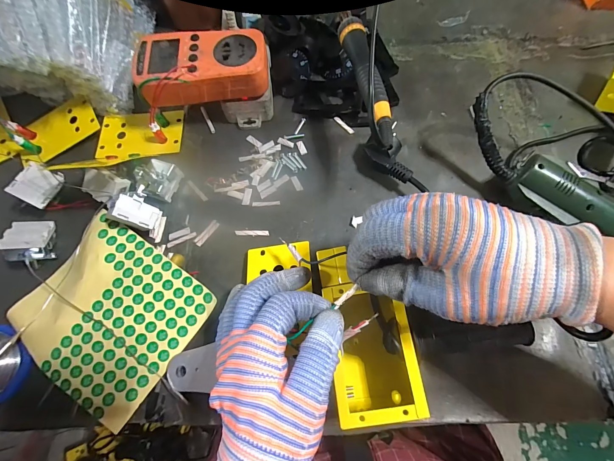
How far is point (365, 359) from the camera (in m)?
0.215
